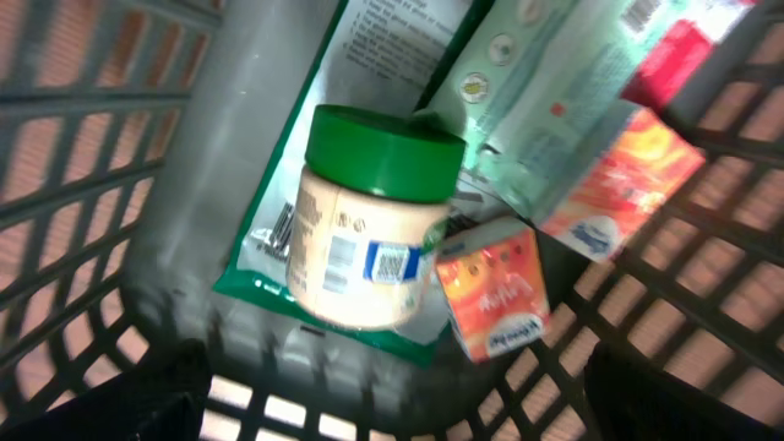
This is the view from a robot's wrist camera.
the orange tissue pack at (x=488, y=268) span across (inches):
2
the orange tissue pack at (x=488, y=268) z distance from camera (inches):
8
